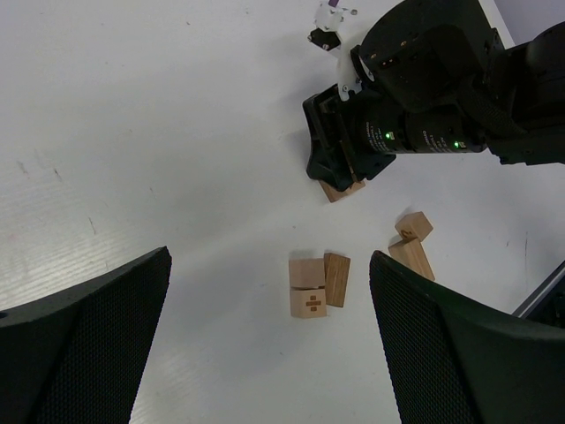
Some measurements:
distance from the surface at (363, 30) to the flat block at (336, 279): 26 centimeters
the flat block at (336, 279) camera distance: 41 centimeters
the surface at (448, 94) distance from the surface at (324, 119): 12 centimeters
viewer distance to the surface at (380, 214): 47 centimeters
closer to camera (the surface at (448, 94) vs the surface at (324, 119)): the surface at (448, 94)
